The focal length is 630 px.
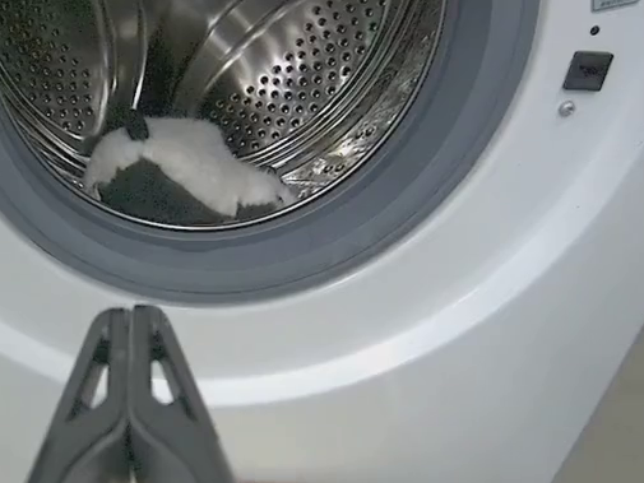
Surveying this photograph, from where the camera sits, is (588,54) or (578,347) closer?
(588,54)

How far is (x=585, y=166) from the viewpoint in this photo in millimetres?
446

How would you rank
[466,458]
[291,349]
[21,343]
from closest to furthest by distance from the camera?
[21,343] < [291,349] < [466,458]

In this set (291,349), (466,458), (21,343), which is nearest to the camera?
(21,343)

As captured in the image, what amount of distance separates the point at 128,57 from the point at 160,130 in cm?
21.2

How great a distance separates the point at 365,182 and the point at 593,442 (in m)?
0.568

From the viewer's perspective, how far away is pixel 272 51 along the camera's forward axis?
73.5 centimetres

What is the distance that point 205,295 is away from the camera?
438 millimetres

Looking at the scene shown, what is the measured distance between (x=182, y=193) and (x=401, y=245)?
0.186m

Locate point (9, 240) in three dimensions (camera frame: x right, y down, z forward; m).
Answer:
(-0.203, -0.002, 0.379)

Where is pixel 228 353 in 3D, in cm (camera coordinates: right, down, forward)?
(-6.7, 8.3, 46.1)

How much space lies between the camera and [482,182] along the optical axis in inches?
17.33

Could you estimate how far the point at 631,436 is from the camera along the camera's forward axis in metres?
0.891

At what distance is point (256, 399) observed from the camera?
0.468 m

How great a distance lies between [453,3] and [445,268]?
0.168 m

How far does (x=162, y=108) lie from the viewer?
0.729 m

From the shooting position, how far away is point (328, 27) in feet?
2.415

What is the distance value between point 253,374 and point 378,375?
0.089 m

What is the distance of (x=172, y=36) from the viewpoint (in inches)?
27.40

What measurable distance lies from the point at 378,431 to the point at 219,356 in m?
0.138

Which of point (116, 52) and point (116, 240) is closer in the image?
point (116, 240)

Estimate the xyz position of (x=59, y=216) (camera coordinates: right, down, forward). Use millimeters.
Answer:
(-169, -18, 385)
